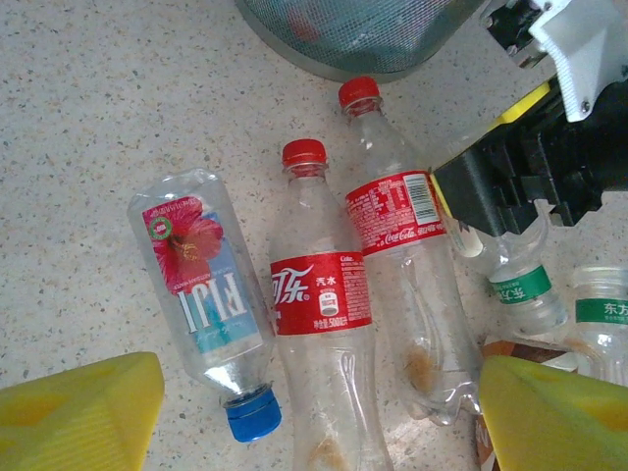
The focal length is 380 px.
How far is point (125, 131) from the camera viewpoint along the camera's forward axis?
0.27 meters

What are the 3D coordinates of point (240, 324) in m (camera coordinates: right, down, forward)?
(-0.041, 0.050, 0.215)

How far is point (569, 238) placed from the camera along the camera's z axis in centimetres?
35.2

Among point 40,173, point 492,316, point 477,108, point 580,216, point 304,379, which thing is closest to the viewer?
point 580,216

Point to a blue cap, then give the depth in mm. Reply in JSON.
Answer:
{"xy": [254, 416], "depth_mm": 218}

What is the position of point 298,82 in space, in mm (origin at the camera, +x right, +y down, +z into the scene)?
(-13, -126, 316)

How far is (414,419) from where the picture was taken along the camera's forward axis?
0.28m

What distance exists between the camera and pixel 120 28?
0.945 ft

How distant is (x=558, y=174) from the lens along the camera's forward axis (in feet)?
0.62

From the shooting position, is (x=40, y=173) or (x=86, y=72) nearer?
(x=40, y=173)

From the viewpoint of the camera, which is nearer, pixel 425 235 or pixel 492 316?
pixel 425 235

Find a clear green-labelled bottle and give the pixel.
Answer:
[525,294]

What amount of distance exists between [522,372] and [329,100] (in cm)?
28.2

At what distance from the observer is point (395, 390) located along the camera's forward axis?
0.28m

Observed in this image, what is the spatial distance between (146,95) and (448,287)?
0.26 m

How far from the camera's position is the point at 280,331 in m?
0.23

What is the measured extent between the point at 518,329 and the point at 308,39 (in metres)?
0.28

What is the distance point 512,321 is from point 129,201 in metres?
0.30

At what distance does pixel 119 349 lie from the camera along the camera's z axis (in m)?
0.24
